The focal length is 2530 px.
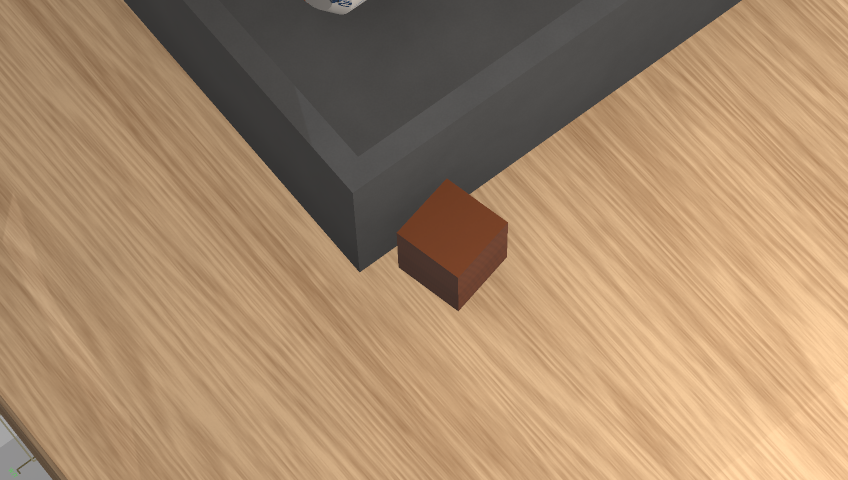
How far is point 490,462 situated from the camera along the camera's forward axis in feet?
3.47

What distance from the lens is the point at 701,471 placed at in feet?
3.46

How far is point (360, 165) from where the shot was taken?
1035mm

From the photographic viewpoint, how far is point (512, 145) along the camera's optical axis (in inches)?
43.46

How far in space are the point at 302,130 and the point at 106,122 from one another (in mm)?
128

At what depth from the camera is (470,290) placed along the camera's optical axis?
3.556ft

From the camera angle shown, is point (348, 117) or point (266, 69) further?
point (348, 117)

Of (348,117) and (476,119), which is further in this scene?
(348,117)

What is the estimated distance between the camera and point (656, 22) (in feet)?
3.63

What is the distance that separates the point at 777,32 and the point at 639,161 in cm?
9.3

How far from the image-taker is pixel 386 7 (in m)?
1.15

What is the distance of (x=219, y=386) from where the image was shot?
1.07 m

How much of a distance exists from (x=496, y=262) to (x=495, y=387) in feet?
0.18

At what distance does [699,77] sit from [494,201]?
112 mm

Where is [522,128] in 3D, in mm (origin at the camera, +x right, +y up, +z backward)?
(43, 48, -1097)

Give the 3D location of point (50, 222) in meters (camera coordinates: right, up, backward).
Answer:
(-0.164, 0.008, -1.110)
